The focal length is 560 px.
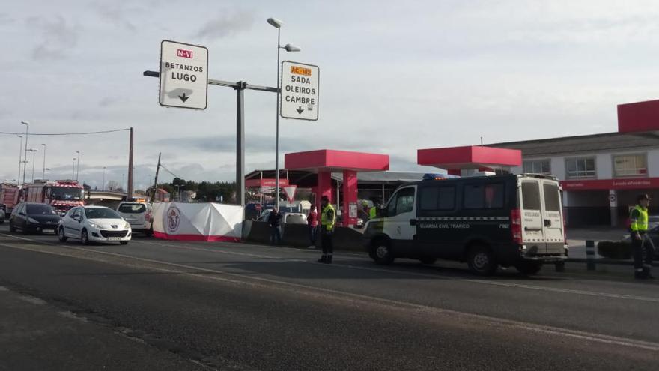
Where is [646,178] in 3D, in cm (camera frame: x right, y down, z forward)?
(2251, -53, 3984)

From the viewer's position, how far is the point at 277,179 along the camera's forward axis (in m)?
25.4

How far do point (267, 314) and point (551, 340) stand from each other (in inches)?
144

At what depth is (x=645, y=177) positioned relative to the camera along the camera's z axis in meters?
40.0

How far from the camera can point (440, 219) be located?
13469 millimetres

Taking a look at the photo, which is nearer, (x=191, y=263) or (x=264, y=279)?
(x=264, y=279)

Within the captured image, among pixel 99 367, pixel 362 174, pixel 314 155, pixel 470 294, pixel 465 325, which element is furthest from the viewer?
pixel 362 174

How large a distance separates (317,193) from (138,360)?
95.9 feet

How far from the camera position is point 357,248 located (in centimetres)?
2073

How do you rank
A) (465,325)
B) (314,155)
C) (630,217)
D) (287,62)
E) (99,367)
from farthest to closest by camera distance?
(314,155) → (287,62) → (630,217) → (465,325) → (99,367)

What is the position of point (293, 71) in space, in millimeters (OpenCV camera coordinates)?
(-1338, -4281, 21109)

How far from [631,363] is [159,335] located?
510 centimetres

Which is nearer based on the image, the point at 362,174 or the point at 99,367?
the point at 99,367

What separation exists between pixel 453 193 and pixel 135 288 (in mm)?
7390

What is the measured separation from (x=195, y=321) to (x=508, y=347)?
3888 mm

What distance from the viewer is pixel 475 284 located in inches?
441

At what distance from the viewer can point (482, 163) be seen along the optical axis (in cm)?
3033

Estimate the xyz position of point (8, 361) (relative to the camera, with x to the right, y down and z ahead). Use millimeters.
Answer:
(-3212, 1761, 5617)

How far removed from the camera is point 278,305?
8453 mm

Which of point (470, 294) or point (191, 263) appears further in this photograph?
point (191, 263)

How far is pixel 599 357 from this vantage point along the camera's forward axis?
574 centimetres

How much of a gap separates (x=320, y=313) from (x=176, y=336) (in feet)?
6.96

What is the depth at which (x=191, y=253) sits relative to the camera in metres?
17.2
